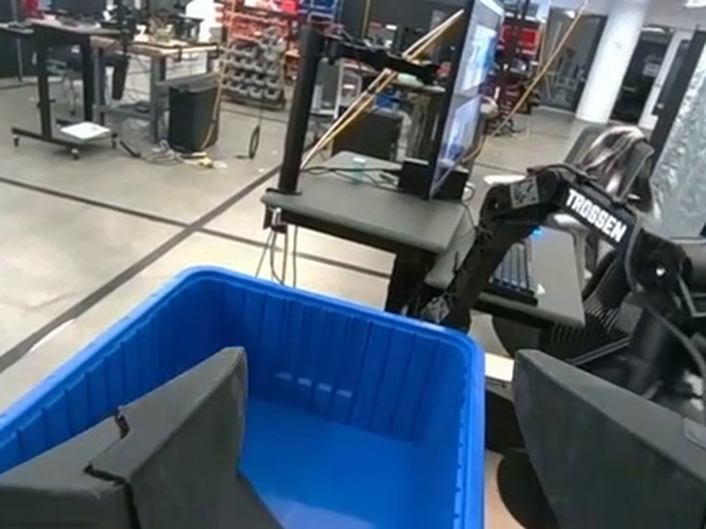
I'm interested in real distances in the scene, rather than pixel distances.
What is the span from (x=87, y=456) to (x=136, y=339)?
63.1 cm

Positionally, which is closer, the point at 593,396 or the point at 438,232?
the point at 593,396

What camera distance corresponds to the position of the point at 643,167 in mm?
2446

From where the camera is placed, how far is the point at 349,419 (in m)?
0.81

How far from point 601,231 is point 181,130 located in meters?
4.40

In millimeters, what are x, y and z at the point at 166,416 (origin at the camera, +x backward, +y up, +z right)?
(-72, -21, -26)

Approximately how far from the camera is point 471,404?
613 millimetres

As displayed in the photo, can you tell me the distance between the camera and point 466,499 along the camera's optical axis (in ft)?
1.61

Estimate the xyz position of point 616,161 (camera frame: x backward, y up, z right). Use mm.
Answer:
(-2481, 466, 1187)

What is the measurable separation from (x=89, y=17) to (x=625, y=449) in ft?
15.47

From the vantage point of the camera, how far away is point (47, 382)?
523mm

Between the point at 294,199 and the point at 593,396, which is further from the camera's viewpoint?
the point at 294,199

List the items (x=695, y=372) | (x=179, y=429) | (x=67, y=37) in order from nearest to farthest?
1. (x=179, y=429)
2. (x=695, y=372)
3. (x=67, y=37)

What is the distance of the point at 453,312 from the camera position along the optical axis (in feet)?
2.85

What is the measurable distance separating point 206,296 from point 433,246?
1.788ft

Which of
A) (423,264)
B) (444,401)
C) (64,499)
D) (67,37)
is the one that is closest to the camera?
(64,499)

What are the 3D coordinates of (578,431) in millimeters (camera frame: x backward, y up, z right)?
(-84, -26, 35)

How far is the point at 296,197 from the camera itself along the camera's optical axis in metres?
1.31

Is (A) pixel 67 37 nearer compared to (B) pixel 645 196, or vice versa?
(B) pixel 645 196

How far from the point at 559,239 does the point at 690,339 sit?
1164mm

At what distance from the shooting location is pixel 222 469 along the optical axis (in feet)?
0.29

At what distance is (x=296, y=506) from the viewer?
66.7 centimetres

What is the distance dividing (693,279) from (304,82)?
93.5 centimetres
